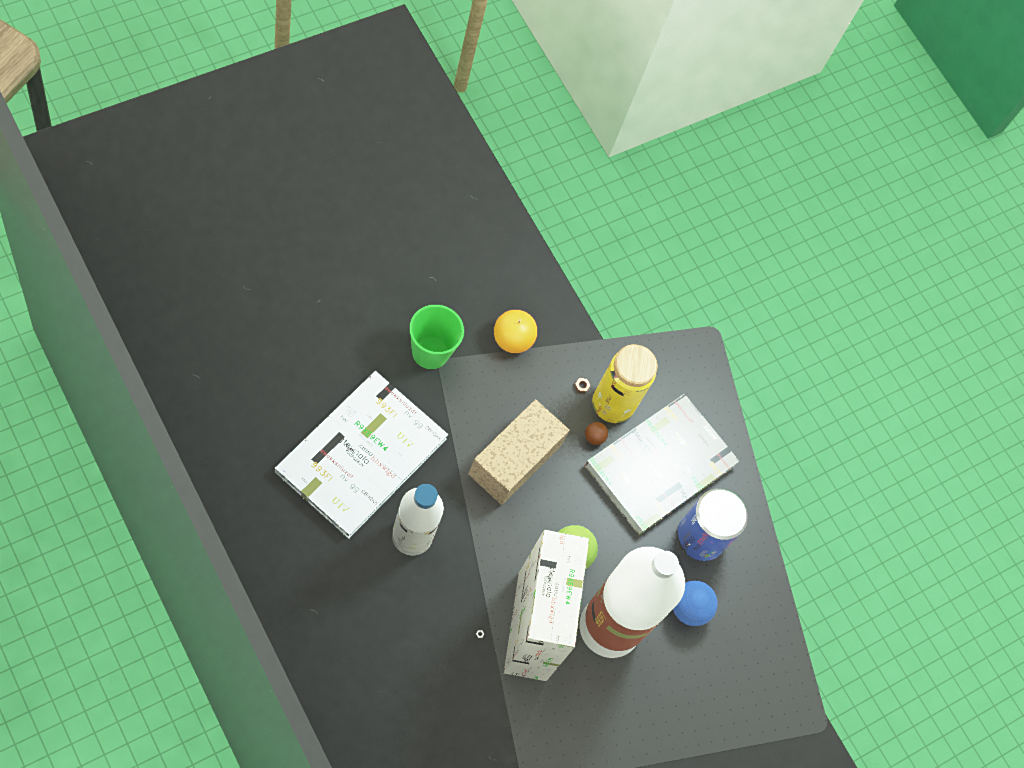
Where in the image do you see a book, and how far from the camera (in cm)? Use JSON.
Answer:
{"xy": [661, 464], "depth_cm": 224.1}

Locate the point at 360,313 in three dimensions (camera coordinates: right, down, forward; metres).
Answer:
(-0.223, -0.104, 2.285)

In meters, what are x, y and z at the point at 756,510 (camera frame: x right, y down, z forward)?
(0.357, 0.184, 2.262)

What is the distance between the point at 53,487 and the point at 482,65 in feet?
4.10

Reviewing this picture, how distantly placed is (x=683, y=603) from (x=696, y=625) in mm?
40

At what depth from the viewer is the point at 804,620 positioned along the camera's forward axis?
9.524ft

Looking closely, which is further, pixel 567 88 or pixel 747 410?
pixel 567 88

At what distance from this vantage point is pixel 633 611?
1937 mm

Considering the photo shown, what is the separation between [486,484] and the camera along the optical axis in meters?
2.19

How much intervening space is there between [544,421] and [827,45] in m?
1.48

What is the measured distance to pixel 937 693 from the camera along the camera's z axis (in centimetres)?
288.9

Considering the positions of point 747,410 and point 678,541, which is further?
point 747,410

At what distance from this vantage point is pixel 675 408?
2.28m

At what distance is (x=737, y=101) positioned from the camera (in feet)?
10.87

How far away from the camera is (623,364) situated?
2.15 meters

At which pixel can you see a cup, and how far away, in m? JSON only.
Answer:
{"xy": [435, 335], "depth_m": 2.280}

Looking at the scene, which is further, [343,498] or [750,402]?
[750,402]

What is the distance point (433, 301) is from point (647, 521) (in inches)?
17.99

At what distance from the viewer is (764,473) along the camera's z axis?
3.01 metres
